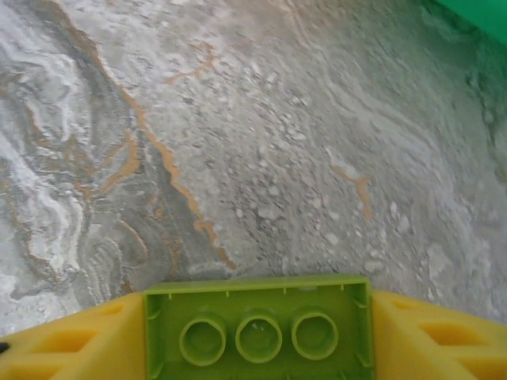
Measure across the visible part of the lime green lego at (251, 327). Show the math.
Actual span ≈ 6.4 cm
Opposite edges: (146, 327), (371, 327)
Span in pixels = 371 - 146 = 225 px
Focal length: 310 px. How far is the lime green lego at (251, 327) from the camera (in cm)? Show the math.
Distance = focal length × actual span / span in pixels = 310 × 6.4 / 225 = 8.8 cm
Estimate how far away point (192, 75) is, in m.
0.104
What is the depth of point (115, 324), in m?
0.071
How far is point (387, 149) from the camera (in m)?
0.103
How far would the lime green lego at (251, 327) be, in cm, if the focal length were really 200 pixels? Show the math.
Distance = focal length × actual span / span in pixels = 200 × 6.4 / 225 = 5.7 cm
